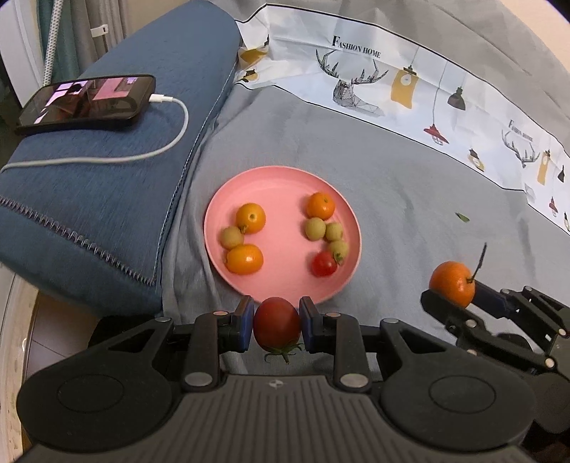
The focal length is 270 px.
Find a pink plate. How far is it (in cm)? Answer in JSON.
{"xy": [281, 190], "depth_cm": 37.2}
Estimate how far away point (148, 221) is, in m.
0.24
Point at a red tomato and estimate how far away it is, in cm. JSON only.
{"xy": [323, 266], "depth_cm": 31.6}
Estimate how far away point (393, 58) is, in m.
0.50
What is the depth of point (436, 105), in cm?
55.7
